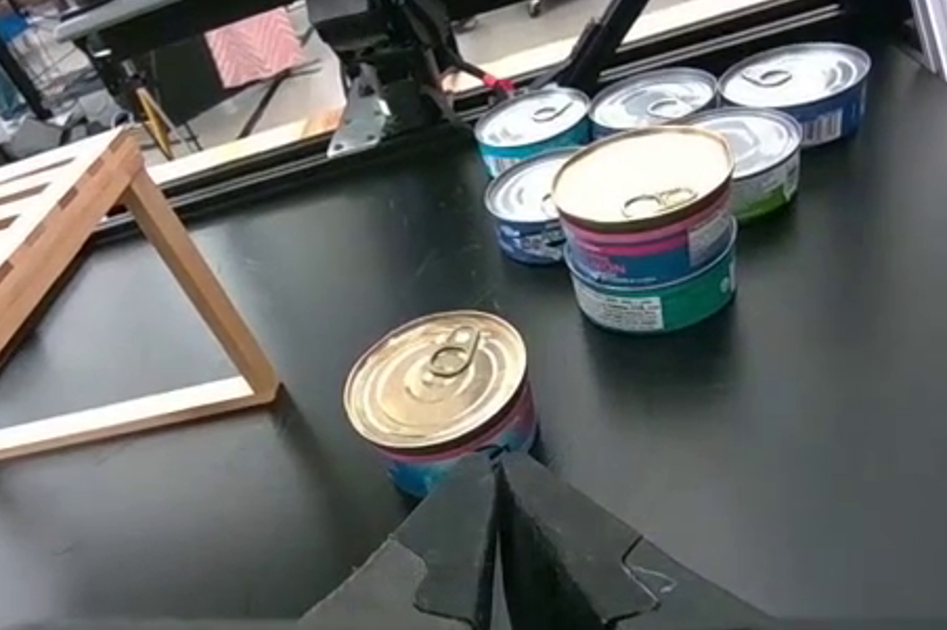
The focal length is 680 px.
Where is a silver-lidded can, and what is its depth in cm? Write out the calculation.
Pixel: (663, 95)
Opposite edges: (591, 111), (716, 85)
Span in the image = √((716 − 591)² + (111 − 85)²) = 128 px
True span ≈ 8.3 cm
Distance = focal length × true span / span in the image = 680 × 8.3 / 128 = 44.1 cm
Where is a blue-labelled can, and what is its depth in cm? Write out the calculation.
Pixel: (537, 124)
Opposite edges: (478, 147), (588, 106)
Span in the image = √((588 − 478)² + (147 − 106)²) = 117 px
True span ≈ 8.4 cm
Distance = focal length × true span / span in the image = 680 × 8.4 / 117 = 48.8 cm
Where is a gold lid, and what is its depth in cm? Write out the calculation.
Pixel: (434, 379)
Opposite edges: (346, 409), (525, 349)
Span in the image = √((525 − 346)² + (409 − 349)²) = 189 px
True span ≈ 8.5 cm
Distance = focal length × true span / span in the image = 680 × 8.5 / 189 = 30.6 cm
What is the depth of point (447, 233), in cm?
48.0
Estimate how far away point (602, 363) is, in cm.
34.3
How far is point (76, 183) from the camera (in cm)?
27.4
